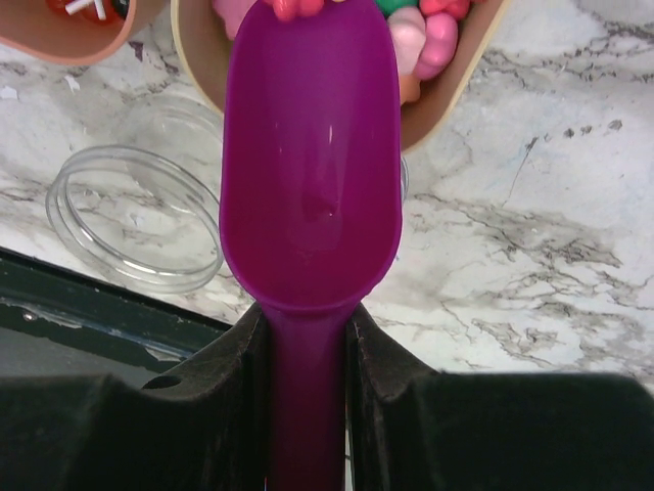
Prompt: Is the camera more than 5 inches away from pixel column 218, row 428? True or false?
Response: False.

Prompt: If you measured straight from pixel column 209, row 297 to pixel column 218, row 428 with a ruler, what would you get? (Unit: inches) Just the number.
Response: 10.9

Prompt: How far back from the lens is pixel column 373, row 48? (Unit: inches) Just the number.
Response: 5.6

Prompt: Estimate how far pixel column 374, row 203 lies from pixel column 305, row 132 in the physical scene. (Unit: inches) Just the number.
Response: 1.5

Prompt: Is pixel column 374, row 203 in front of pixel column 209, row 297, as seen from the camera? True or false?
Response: True.

